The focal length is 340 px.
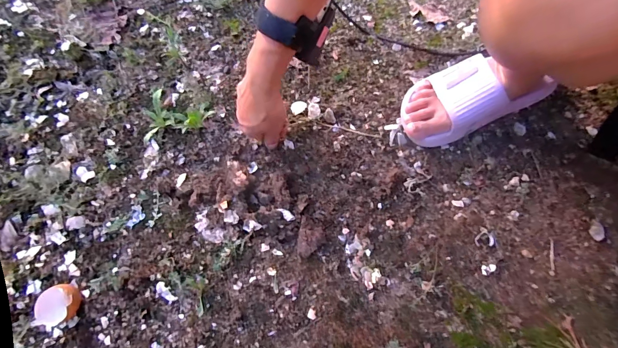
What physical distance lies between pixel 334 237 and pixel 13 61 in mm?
626

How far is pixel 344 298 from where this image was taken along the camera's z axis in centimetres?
46.0

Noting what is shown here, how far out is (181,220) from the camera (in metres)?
0.49

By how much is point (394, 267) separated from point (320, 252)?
10.5 cm

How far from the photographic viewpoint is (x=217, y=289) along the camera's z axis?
46.0cm

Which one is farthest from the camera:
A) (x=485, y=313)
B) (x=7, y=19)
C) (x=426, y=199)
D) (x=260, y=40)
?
(x=7, y=19)

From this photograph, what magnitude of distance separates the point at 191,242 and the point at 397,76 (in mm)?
425

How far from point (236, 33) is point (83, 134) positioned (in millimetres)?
308

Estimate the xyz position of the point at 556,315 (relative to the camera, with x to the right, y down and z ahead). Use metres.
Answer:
(0.329, 0.188, 0.450)

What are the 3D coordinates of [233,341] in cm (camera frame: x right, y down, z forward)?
(-9.8, 21.7, 43.8)

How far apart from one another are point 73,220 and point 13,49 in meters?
0.36

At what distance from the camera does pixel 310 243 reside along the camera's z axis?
46.8 cm

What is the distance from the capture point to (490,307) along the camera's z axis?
1.484 ft

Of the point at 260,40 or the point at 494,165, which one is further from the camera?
the point at 494,165

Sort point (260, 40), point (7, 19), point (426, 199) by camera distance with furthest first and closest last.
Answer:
1. point (7, 19)
2. point (426, 199)
3. point (260, 40)

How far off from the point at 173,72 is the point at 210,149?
0.17 metres

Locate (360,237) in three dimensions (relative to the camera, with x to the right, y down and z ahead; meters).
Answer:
(0.075, 0.091, 0.489)

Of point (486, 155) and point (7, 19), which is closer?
point (486, 155)

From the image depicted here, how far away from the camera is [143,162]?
0.52 meters

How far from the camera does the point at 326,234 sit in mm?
484

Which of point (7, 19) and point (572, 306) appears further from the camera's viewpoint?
point (7, 19)

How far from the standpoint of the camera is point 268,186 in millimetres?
505

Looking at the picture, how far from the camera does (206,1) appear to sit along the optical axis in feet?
2.10
